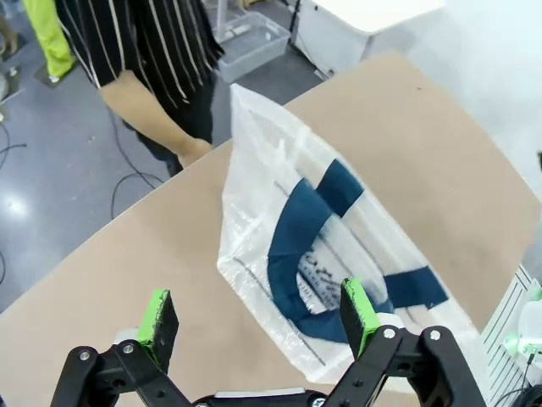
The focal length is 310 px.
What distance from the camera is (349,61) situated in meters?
1.642

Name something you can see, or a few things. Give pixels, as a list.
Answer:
- bag (313, 247)

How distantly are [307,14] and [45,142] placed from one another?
181.2 centimetres

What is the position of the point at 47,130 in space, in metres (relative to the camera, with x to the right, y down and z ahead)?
(-1.426, -0.495, 1.549)

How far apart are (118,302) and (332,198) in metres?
0.368

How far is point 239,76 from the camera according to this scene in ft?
5.861

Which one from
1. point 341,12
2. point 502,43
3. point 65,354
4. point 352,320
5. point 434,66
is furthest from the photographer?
point 434,66

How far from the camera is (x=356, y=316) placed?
0.112 m

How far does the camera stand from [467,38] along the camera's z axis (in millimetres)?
991

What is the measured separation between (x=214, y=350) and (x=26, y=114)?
217.6 centimetres

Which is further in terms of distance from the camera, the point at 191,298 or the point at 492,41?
the point at 492,41

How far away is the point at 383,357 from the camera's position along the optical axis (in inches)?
3.25

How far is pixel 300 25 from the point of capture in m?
1.748

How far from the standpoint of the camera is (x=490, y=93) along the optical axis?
1.049 metres

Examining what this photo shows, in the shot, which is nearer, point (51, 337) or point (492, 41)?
point (51, 337)

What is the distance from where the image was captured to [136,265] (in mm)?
445

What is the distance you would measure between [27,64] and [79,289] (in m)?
2.564

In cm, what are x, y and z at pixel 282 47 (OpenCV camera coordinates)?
(7.9, -106.8, 186.6)
